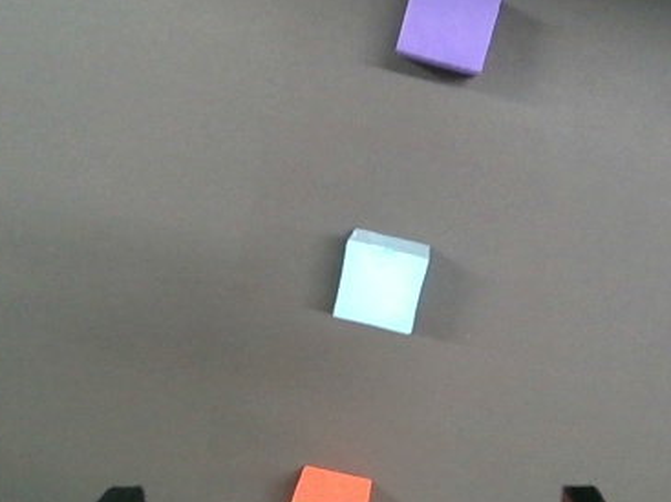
(1) Given the purple block at (452, 8), is the orange block at (331, 501) left or right of it in the image?
(A) left
(B) right
Solution: (A)
(2) Robot gripper fingers open to 9.8cm: is the light blue block at (384, 269) too wide to fit between them?
(A) No
(B) Yes
Solution: (A)
(3) The direction from the purple block at (452, 8) to the orange block at (331, 501) in the image: down or up?
(A) down
(B) up
Solution: (A)
(4) Where the orange block at (331, 501) currently is, that's where the light blue block at (384, 269) should go; what's the move in the camera's left/right, up/down and forward/back directions?
(A) left by 4.3cm; down by 18.9cm; forward by 5.7cm
(B) right by 4.3cm; up by 18.9cm; forward by 5.7cm
(C) left by 4.3cm; up by 18.9cm; forward by 5.7cm
(D) right by 4.3cm; down by 18.9cm; forward by 5.7cm
Solution: (A)
